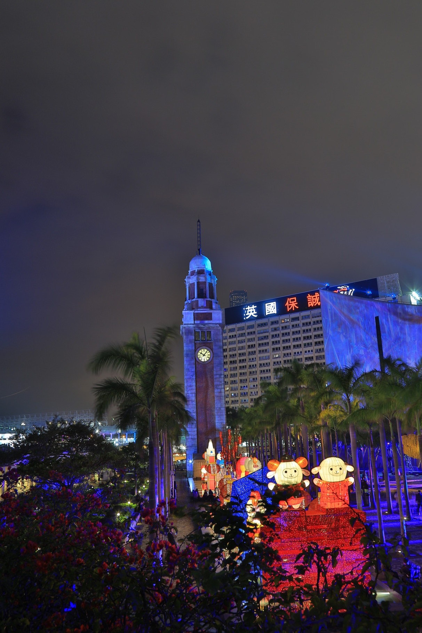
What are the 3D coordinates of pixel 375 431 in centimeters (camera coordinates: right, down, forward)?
(1347, 940, 4047)

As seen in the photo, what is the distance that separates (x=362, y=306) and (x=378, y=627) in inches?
1931

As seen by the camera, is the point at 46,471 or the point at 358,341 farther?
the point at 358,341

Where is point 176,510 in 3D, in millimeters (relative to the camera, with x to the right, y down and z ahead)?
(-340, 1934, 4918)

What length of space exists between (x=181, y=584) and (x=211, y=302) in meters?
61.5

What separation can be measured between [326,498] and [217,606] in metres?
12.6

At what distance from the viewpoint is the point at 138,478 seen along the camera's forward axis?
1564 inches

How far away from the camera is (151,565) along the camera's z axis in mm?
5164

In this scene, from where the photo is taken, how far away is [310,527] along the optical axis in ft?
37.6

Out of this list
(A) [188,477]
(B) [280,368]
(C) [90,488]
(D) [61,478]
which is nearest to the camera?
(D) [61,478]

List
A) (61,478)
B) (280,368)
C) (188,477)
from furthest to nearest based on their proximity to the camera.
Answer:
(188,477), (280,368), (61,478)

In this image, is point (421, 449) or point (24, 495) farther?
point (421, 449)

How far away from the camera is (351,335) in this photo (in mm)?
50750

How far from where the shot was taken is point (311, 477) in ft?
115

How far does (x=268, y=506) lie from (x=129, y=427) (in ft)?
53.9

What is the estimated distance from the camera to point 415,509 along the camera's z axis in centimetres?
2911

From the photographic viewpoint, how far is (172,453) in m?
40.5

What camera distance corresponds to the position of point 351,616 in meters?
3.37

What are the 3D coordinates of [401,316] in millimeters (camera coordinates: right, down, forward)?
(18443, 17, 47719)

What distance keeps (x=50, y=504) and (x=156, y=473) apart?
547 cm

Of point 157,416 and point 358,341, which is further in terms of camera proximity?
point 358,341

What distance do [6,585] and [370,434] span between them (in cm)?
1923

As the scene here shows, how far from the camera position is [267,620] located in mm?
3891
